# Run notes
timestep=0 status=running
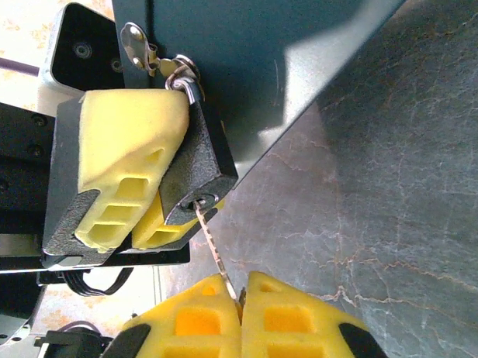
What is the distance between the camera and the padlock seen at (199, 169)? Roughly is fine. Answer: Roughly 9 cm.
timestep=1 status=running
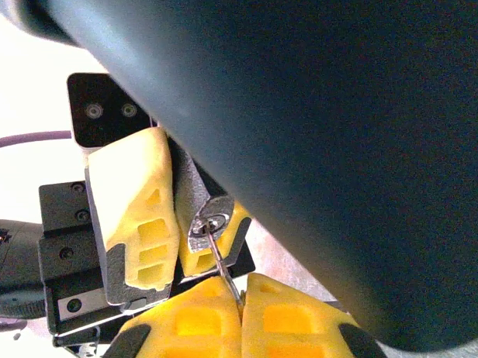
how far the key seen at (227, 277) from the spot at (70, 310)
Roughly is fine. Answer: Estimated: 9 cm.
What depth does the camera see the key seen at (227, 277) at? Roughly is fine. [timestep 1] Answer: Roughly 9 cm.
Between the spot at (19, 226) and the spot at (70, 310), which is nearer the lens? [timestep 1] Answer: The spot at (70, 310) is the nearer one.
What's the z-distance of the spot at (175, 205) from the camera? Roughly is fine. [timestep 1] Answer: It's about 10 cm away.
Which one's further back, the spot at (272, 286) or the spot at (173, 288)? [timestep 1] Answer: The farther one is the spot at (173, 288).
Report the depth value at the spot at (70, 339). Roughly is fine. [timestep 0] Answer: It's about 36 cm away.
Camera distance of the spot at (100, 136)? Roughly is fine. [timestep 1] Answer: Its depth is about 16 cm.
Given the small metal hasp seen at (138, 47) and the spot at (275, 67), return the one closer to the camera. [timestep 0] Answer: The nearer one is the spot at (275, 67).
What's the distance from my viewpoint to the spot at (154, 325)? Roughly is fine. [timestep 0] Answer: The depth is 6 cm.
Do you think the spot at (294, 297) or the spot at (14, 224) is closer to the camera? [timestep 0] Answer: Closer: the spot at (294, 297)
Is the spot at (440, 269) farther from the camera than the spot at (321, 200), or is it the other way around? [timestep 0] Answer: The spot at (321, 200) sits farther back.
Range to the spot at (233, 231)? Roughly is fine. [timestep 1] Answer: The spot at (233, 231) sits about 12 cm away.
